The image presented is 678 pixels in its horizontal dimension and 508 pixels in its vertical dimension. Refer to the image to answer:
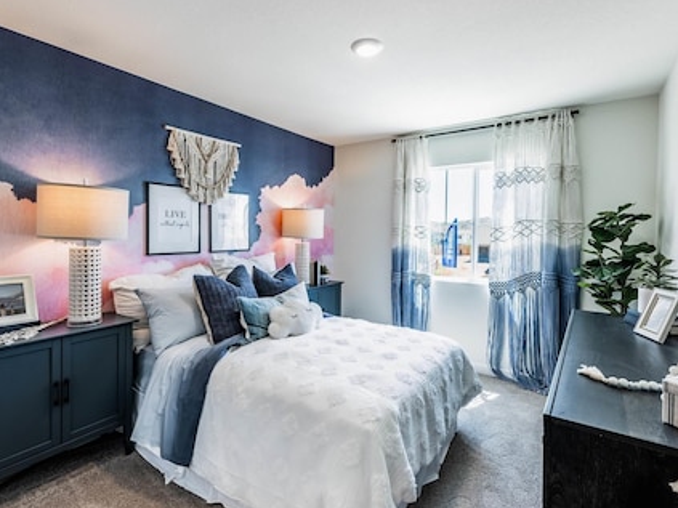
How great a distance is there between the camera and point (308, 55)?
2334 mm

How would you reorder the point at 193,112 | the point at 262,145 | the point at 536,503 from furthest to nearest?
the point at 262,145 → the point at 193,112 → the point at 536,503

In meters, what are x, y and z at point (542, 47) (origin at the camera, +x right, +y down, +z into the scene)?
(1.21, -1.23, 2.17)

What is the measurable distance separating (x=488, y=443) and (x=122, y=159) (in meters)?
3.20

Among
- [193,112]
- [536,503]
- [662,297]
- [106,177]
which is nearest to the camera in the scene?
[662,297]

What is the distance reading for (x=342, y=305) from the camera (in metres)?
4.80

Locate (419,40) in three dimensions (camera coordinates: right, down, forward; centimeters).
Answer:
(47, -123, 212)

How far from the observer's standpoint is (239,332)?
8.30 ft

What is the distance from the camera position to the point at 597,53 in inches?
88.7

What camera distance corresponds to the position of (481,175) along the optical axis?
12.6 ft

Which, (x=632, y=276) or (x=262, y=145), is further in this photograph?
(x=262, y=145)

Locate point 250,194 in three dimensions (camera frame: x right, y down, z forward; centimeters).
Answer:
(-86, -60, 374)

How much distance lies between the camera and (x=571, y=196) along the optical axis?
129 inches

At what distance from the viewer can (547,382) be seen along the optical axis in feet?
11.0

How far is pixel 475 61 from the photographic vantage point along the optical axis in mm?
2369

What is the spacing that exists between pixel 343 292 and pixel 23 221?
3.22m

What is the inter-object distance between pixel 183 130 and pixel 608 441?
127 inches

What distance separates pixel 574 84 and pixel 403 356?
2.34 m

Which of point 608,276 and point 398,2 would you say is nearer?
point 398,2

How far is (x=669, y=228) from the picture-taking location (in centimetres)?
243

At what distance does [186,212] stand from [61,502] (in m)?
1.98

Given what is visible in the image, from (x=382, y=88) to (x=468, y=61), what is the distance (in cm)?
68

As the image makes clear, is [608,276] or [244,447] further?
[608,276]
